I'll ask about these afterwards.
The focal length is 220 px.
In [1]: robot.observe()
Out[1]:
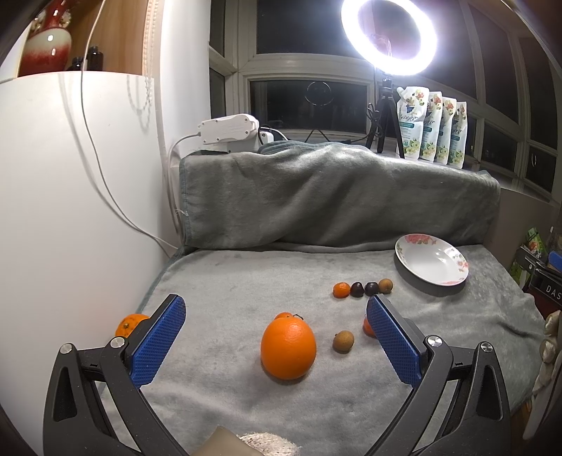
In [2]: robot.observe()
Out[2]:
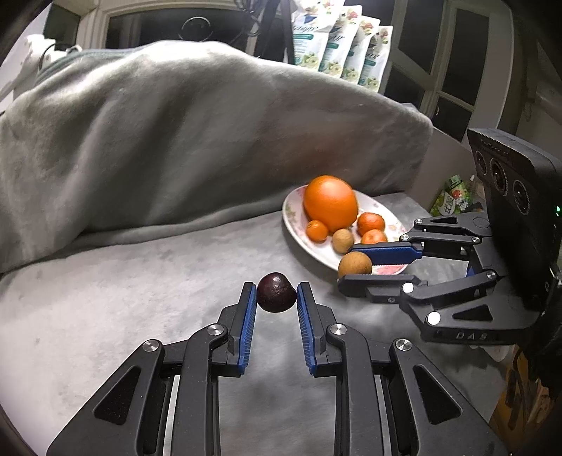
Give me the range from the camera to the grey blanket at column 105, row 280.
6.5 in
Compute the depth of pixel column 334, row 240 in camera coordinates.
9.8 in
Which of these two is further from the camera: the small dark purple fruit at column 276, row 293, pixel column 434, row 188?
pixel column 434, row 188
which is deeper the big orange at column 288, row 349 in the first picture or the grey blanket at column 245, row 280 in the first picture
the grey blanket
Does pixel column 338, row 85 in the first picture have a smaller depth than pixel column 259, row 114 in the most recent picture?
no
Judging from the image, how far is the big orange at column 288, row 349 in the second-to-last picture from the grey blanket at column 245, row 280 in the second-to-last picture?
7.4 in
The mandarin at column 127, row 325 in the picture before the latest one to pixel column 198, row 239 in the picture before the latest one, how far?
9.2 in
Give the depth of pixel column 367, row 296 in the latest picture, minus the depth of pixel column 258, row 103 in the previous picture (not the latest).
-34.9 in
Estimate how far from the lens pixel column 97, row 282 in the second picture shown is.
6.3 in
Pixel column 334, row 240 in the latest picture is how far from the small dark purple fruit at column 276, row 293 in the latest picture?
6.0 in
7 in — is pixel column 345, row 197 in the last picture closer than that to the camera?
no
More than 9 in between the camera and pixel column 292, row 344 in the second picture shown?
no
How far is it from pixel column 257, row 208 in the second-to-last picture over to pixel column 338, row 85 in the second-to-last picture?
38.0 in
